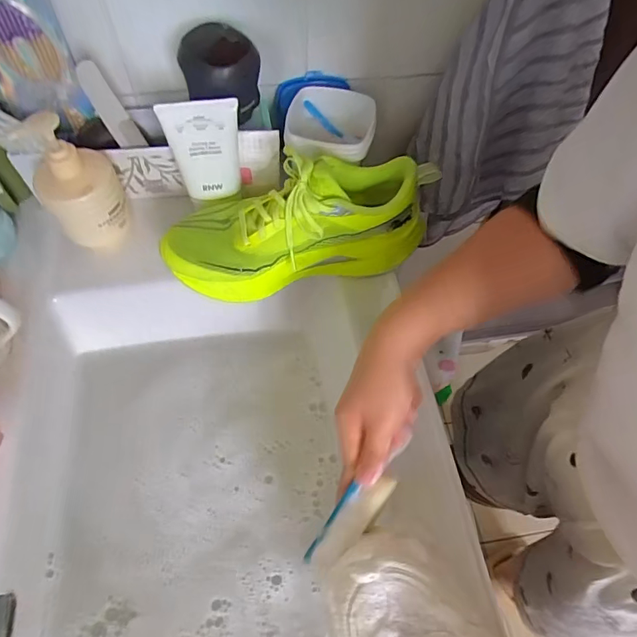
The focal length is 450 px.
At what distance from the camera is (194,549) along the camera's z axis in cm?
43.7

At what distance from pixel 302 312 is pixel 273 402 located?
4.35 inches

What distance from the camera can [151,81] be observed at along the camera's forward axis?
20.67 inches

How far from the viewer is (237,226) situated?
45.6cm

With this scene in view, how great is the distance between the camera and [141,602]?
411 mm

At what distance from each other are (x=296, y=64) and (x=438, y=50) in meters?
0.283

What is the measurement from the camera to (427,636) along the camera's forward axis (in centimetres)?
30.3

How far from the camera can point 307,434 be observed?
49.4cm

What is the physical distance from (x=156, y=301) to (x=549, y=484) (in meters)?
0.450

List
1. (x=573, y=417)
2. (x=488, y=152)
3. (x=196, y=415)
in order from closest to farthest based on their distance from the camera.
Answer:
(x=573, y=417) → (x=196, y=415) → (x=488, y=152)

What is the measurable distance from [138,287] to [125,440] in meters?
0.166

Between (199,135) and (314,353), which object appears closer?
(199,135)

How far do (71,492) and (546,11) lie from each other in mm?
681

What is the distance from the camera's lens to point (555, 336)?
515 millimetres

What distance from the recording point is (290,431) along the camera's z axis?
0.494 metres

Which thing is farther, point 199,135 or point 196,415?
point 196,415

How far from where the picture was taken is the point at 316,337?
21.26 inches

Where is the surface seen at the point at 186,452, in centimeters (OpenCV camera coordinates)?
(-14.0, 14.3, 48.0)

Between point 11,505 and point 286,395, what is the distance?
0.915ft

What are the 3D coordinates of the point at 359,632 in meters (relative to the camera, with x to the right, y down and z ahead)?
(0.027, 0.207, 0.298)

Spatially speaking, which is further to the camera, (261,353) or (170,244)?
(261,353)

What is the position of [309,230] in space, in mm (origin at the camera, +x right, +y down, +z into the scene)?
(-9, -86, 442)

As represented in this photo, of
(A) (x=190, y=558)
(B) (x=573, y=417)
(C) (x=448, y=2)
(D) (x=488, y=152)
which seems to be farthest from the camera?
(C) (x=448, y=2)
